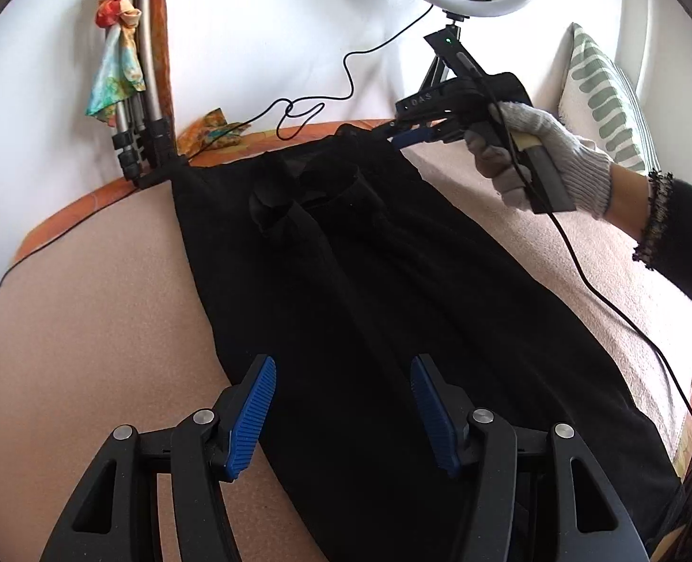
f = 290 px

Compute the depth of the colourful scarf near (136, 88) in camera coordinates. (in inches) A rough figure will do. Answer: About 8 inches.
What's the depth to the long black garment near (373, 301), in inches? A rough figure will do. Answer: About 7 inches.
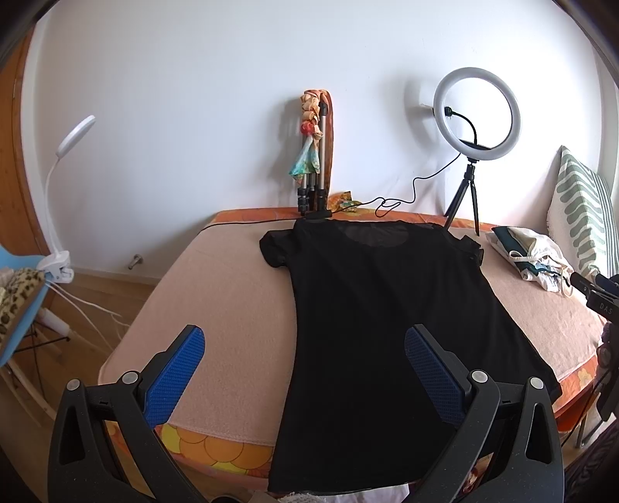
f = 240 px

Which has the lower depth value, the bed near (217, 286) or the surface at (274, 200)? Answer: The bed near (217, 286).
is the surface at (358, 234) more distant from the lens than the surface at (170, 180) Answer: Nope.
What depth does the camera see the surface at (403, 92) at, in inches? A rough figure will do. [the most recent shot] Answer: About 19 inches.
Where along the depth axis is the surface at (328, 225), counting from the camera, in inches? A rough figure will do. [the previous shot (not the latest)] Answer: About 8 inches.
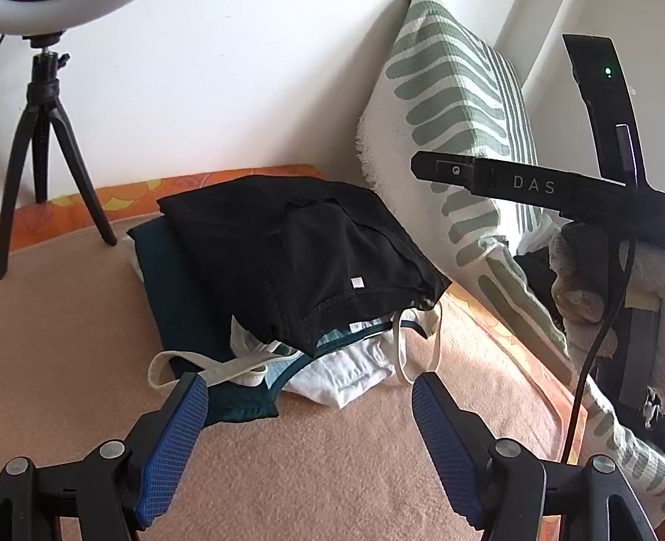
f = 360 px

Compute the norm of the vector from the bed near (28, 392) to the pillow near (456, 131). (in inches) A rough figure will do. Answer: About 26 inches.
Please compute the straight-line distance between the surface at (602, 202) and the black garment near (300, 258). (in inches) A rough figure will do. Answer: About 8 inches.
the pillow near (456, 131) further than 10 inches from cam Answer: Yep.
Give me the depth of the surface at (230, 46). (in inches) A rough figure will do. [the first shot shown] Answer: About 11 inches.
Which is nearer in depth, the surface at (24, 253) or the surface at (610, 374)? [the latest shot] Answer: The surface at (610, 374).
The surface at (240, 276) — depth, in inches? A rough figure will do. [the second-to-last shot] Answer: About 17 inches.
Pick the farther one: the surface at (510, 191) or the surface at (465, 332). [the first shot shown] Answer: The surface at (510, 191).
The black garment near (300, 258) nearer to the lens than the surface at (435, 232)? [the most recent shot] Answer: Yep.
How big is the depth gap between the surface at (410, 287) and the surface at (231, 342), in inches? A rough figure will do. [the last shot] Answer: About 5 inches.
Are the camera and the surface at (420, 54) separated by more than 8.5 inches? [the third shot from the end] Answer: Yep.
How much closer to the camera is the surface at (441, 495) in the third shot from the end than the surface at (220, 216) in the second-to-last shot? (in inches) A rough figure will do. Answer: 23 inches.
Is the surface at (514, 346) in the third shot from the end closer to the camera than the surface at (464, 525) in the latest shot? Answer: Yep.
